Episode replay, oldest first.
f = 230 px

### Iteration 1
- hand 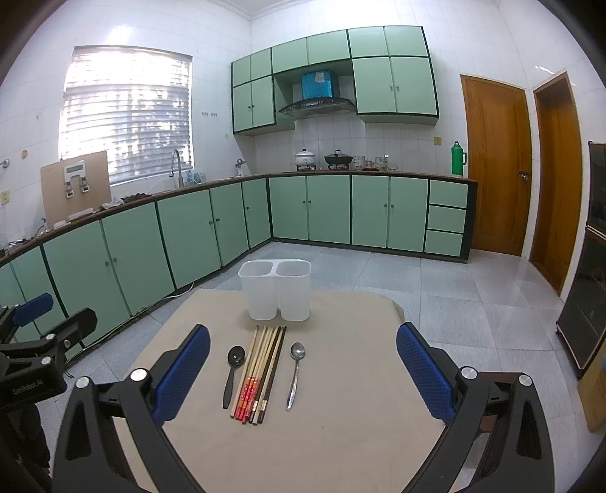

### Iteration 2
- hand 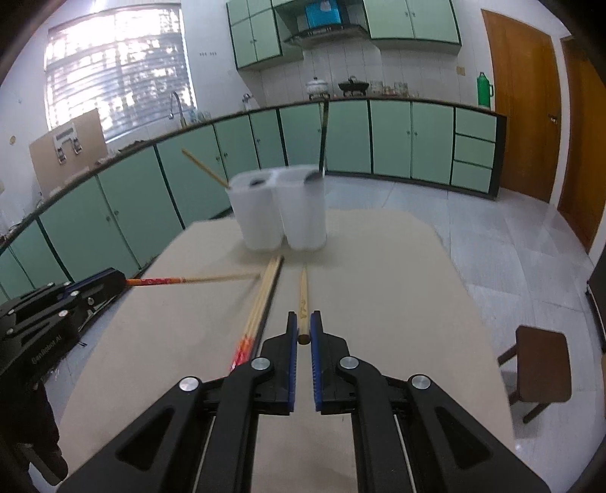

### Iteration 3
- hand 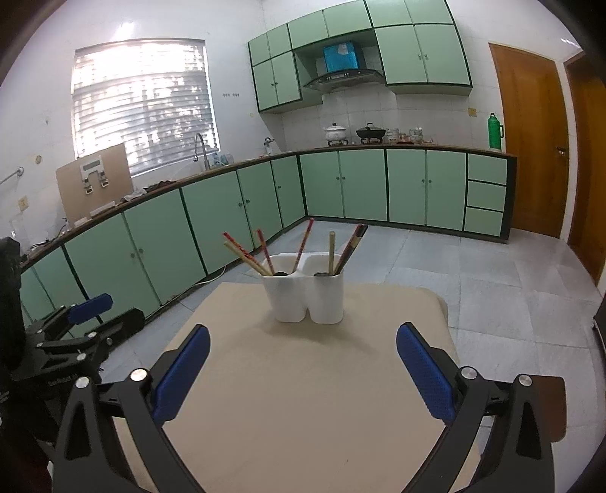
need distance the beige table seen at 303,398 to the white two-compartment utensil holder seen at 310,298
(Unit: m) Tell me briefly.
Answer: Best guess: 0.17 m.
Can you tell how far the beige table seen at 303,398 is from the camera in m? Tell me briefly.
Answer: Roughly 0.30 m.
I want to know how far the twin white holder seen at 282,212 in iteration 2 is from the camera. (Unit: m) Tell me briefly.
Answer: Estimated at 0.34 m.
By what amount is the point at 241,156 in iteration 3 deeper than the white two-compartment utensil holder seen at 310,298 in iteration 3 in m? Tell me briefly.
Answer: I'd say 1.89 m.
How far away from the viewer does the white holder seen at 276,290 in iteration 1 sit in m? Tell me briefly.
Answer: Depth: 0.48 m.
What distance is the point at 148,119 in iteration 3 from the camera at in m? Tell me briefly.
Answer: Its depth is about 1.37 m.
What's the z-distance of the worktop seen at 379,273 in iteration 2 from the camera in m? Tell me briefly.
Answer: That's 0.31 m.
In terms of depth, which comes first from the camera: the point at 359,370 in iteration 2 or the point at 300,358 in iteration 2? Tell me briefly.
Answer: the point at 359,370 in iteration 2
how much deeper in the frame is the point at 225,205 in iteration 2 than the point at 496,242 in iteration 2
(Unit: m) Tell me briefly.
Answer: Just about 0.67 m.
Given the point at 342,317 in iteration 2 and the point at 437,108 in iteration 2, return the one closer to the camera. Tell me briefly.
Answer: Closer: the point at 342,317 in iteration 2
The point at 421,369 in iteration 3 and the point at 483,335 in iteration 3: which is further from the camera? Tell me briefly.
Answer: The point at 483,335 in iteration 3, it's more distant.
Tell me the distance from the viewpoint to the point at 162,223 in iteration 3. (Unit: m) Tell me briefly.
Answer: Roughly 1.26 m from the viewpoint.
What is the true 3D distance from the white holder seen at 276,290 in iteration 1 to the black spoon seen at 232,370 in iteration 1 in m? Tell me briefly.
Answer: Close to 0.19 m.
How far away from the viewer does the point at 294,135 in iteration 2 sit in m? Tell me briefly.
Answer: The camera is 2.09 m from the point at 294,135 in iteration 2.
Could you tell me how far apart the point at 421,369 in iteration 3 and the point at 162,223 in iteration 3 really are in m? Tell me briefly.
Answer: It comes to 1.52 m.
